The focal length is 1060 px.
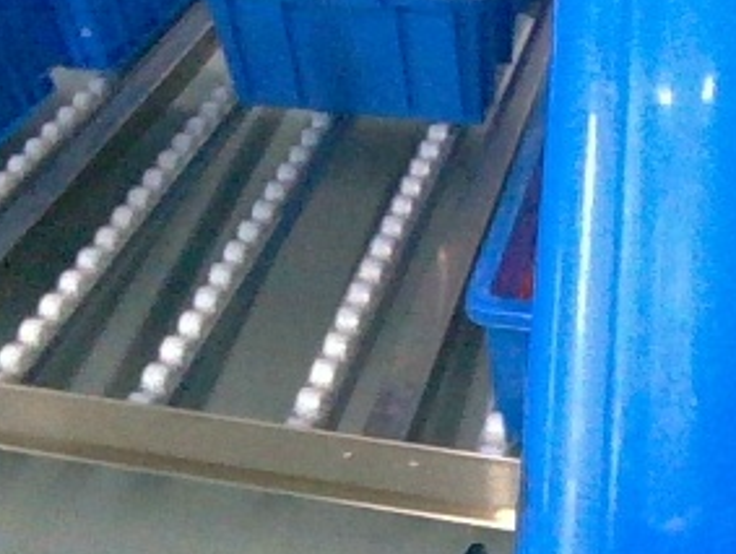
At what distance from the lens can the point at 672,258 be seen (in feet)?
0.208

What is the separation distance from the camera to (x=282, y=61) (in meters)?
1.255

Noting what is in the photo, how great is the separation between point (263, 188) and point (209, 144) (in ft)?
0.377

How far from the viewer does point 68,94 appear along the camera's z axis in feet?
4.546

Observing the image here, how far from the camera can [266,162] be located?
1.261m

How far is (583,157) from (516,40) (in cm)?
122.8

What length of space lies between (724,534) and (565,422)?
1.2 cm

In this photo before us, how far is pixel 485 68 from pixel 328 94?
18.9cm

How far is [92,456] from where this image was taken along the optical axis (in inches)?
37.63

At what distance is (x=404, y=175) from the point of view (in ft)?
4.014

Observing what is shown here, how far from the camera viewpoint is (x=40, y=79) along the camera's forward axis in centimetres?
134.1

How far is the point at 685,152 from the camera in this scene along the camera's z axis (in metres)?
0.064

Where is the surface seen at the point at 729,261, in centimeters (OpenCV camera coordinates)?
(2.2, -0.1, 6.2)

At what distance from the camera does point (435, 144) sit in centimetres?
120.7

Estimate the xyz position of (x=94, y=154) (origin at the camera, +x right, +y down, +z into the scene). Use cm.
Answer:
(-29.6, -13.4, 124.3)

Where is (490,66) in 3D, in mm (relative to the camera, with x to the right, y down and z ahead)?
(141, -240, 1205)

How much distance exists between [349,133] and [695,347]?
1.232 metres
